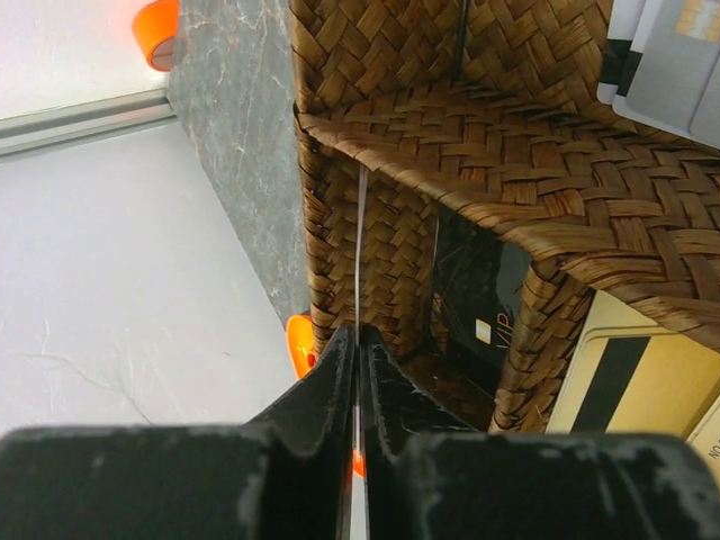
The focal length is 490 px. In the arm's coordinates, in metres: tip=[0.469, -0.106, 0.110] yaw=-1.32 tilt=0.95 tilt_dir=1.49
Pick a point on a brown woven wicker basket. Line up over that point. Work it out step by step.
Brown woven wicker basket: at (447, 84)
Where the gripper would land: (531, 242)
Offset right in the picture ~ -0.044 m
Offset up in the picture ~ 0.053 m
Picture right, in the arm's axes = (cos(yaw), sin(yaw)) = (cos(-1.32), sin(-1.32)) = (0.248, -0.969)
Picture up, in the arm's axes = (-sin(yaw), cos(yaw)) = (0.969, 0.248)
Move = offset right * picture right + offset up * picture up = -0.044 * (0.248, -0.969) + 0.053 * (0.969, 0.248) = (0.040, 0.056) m
New position = tip + move = (0.469, -0.106) + (0.040, 0.056) = (0.509, -0.050) m
Length of the move = sqrt(0.040**2 + 0.056**2) = 0.069 m
Lined up before moving (within 0.02 m)? 0.069 >= 0.02, so no
